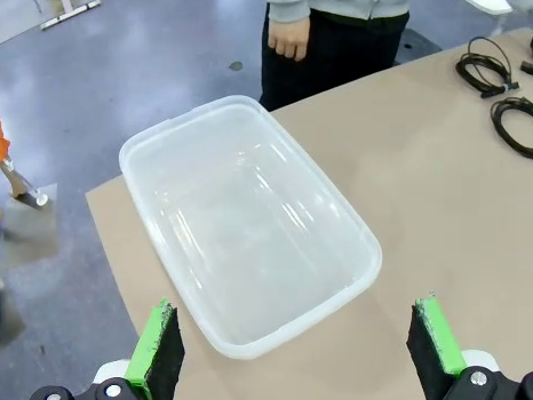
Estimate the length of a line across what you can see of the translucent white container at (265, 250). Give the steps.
Actual span: about 21.3 cm
Edges: (165, 266), (321, 171)
Span in the image = sqrt((321 - 165)^2 + (266 - 171)^2) = 183 px
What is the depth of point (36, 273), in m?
1.469
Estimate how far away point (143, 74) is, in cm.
213.5
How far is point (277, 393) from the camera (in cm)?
46.0
